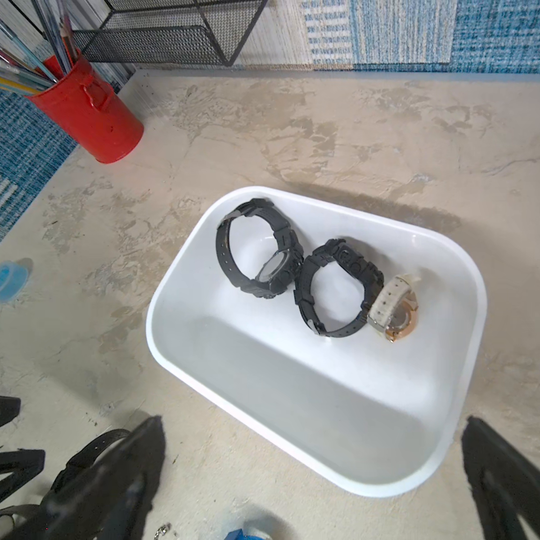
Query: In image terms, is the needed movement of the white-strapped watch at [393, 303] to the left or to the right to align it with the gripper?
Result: left
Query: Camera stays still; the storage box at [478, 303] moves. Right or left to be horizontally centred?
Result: left
